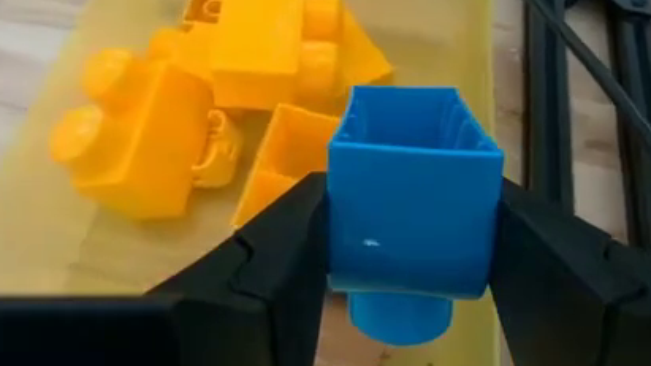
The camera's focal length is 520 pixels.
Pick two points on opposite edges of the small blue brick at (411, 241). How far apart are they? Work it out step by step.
Actual size ≈ 6.3 cm
Opposite edges: (409, 345), (416, 88)
Apparent size = √((416 − 409)² + (345 − 88)²) = 257 px
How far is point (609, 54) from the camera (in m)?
0.326
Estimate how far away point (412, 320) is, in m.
0.112
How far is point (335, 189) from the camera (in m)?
0.093
